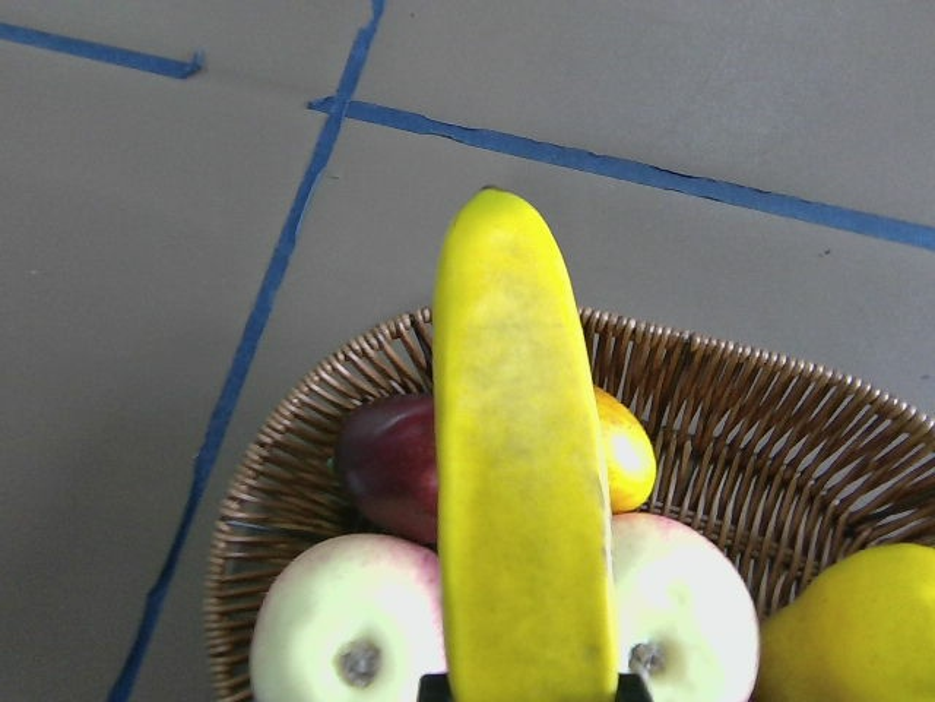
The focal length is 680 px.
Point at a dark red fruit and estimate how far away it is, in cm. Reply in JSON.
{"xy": [384, 452], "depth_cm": 24.9}
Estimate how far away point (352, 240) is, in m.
0.335
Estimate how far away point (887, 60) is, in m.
0.309
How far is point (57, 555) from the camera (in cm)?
32.9
